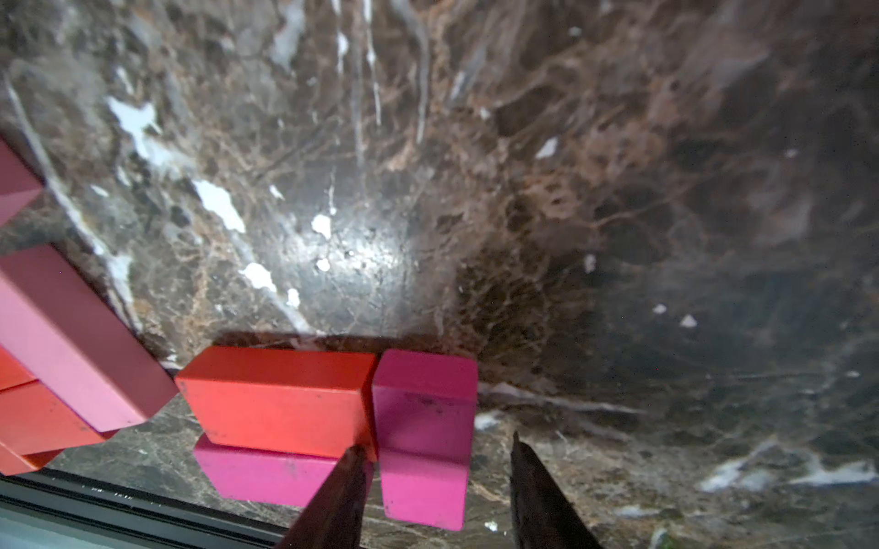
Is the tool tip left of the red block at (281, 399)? Nope.
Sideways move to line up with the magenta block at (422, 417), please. 0.004 m left.
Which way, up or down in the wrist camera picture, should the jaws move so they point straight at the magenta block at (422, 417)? Up.
